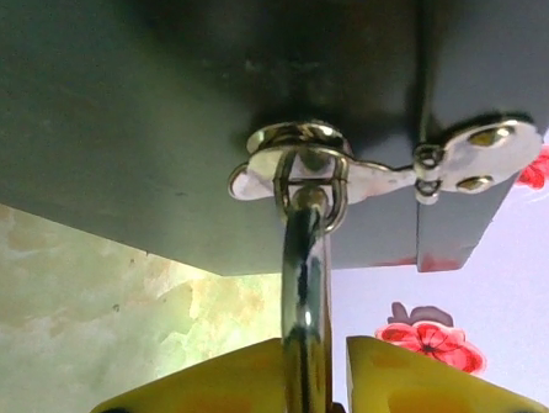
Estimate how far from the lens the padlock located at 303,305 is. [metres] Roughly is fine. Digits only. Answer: 0.06
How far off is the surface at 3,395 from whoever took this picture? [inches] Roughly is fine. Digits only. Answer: 6
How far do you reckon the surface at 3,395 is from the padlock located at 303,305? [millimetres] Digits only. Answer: 136
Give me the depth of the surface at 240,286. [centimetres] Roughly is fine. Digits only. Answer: 33
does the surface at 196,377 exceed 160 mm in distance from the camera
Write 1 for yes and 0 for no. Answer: 0
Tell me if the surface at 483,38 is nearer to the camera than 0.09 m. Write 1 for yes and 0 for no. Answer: 1
